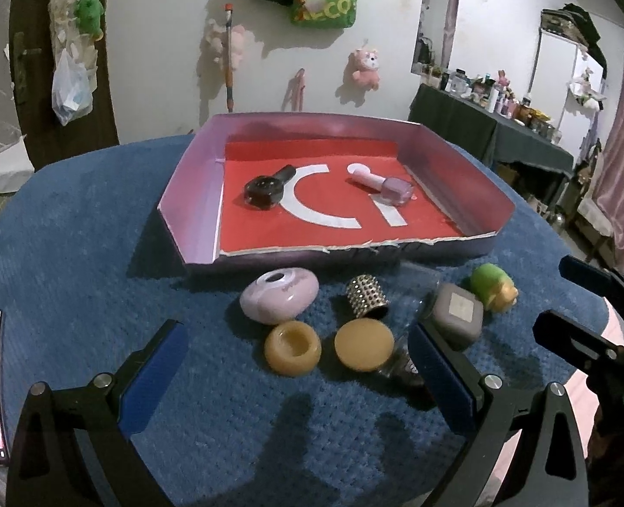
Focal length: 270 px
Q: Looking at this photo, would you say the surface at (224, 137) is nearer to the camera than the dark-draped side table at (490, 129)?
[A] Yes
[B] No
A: A
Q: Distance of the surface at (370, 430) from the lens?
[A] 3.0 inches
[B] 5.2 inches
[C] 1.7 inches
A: B
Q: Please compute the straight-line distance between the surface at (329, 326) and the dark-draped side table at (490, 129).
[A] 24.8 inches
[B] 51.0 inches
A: B
